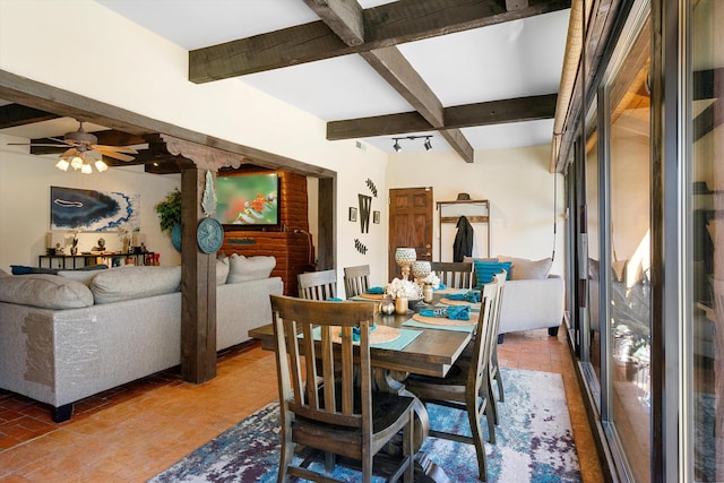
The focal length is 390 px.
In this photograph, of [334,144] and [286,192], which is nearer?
[334,144]

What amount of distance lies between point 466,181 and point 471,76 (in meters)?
3.24

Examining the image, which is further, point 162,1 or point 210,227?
point 210,227

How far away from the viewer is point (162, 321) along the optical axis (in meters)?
3.22

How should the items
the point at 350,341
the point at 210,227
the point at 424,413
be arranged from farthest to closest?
the point at 210,227 → the point at 424,413 → the point at 350,341

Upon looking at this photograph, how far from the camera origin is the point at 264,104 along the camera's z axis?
12.9 feet

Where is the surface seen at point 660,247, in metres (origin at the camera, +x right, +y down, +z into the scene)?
(0.82, 0.02, 1.07)

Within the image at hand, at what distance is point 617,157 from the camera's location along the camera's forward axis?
86.7 inches

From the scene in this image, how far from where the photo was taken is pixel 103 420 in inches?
102

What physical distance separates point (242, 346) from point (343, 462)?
2.63m

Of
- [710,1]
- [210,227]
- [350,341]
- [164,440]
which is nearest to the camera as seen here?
[710,1]

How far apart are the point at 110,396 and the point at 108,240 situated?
16.5 ft

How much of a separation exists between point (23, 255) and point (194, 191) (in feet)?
15.0

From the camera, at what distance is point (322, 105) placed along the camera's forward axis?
4402 mm

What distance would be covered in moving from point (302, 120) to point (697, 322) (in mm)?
4234

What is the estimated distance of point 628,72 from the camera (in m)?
1.88

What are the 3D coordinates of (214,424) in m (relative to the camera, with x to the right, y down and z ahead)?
(-0.96, 1.20, 2.51)

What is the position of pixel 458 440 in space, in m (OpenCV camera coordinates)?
(0.51, 1.05, 2.02)

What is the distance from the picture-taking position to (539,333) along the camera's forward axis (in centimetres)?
488

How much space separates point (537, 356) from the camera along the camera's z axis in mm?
3918

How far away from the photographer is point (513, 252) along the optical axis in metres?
6.35

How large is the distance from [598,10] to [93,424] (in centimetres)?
359

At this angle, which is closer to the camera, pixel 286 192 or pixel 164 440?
pixel 164 440
